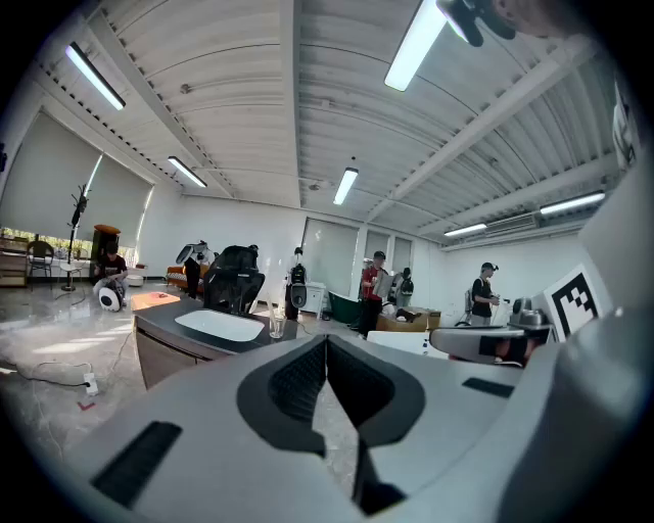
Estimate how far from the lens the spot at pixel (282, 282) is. About 12.9 feet.
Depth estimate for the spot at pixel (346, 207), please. Looks like 12.9 feet.
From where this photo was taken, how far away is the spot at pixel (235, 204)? Maybe 12.6 feet.
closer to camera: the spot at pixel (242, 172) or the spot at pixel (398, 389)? Pretty sure it's the spot at pixel (398, 389).
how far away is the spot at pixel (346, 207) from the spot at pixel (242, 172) Roughly 8.7 feet in a straight line.
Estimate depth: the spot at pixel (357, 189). I'd estimate 9.4 feet.
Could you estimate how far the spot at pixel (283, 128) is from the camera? Close to 5.4 feet.
